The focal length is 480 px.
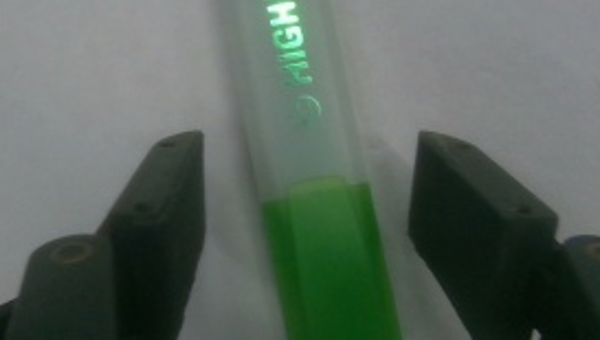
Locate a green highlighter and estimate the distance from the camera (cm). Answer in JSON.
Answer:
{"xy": [306, 143], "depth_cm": 10.8}

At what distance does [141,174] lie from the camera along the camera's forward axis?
7.8cm

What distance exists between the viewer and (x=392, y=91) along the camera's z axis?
0.12m

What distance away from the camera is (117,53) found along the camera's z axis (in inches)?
4.64

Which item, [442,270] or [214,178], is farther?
[214,178]

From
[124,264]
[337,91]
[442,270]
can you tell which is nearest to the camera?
[124,264]

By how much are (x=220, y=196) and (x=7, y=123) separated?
57 millimetres

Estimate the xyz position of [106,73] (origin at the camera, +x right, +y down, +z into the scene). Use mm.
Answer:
(-49, -25, 117)

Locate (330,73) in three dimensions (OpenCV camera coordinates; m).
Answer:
(0.007, -0.023, 0.112)

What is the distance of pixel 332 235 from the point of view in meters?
0.10

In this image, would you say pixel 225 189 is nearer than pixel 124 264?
No

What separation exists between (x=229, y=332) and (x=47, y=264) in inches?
2.50

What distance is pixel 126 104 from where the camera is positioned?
4.61 inches

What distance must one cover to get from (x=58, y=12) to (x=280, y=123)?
67 millimetres

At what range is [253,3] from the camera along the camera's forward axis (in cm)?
11.1

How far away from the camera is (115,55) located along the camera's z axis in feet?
0.39

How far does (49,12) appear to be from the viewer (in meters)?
0.12
